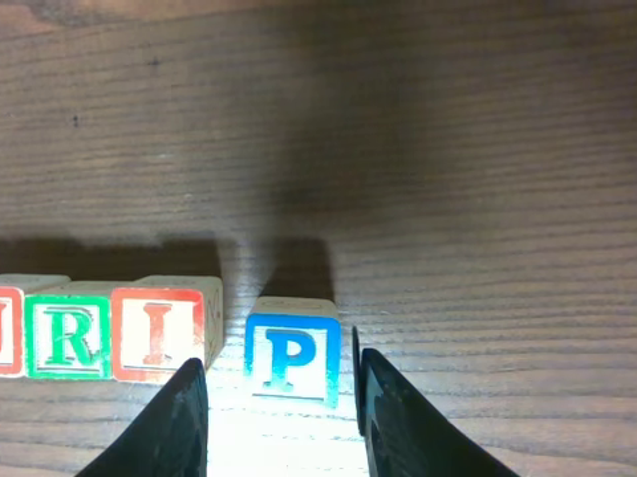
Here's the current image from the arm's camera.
Input: what is distance of point x=466, y=68 to the camera
[1] 31 centimeters
[2] 58 centimeters
[3] 110 centimeters
[4] 16 centimeters
Output: 4
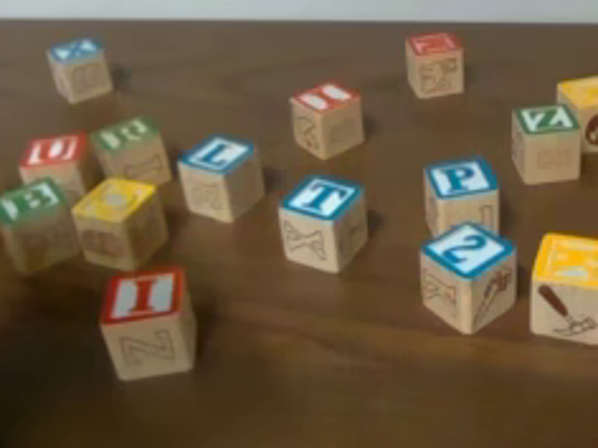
Input: what is distance of point x=155, y=383 to the camera
[1] 17 centimeters
[2] 4 centimeters
[3] 34 centimeters
[4] 8 centimeters
Output: 3
